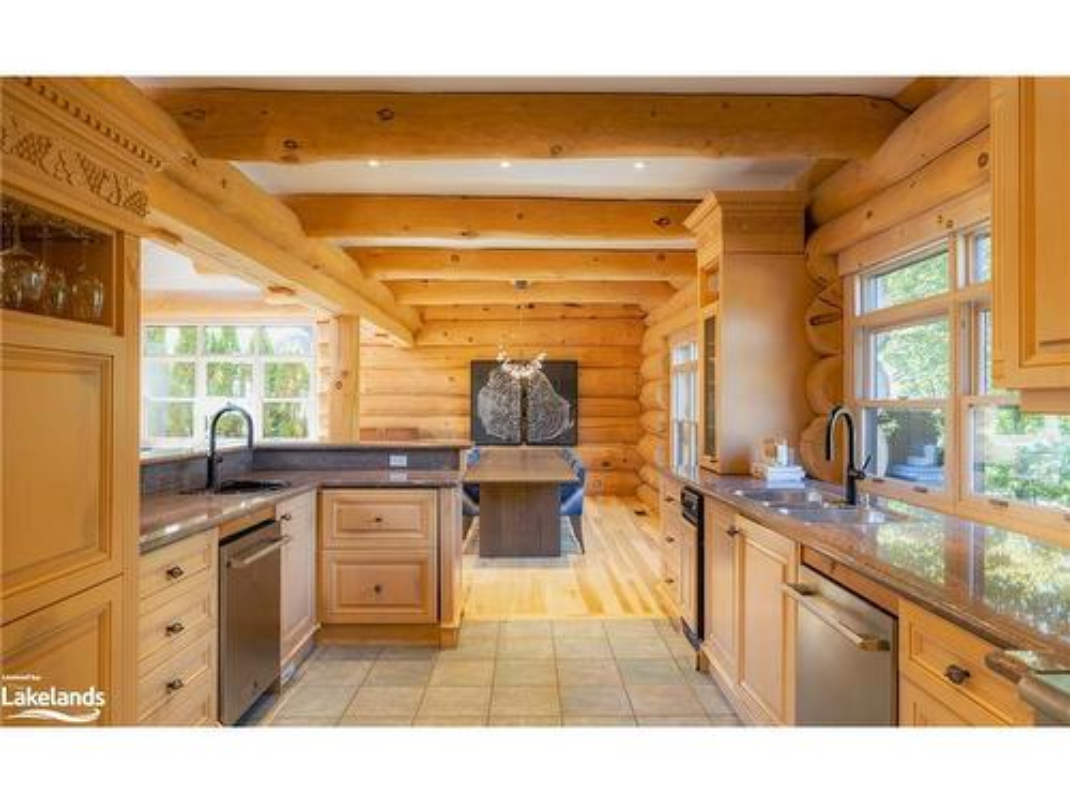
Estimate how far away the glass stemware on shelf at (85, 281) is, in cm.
162.0
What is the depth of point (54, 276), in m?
1.59
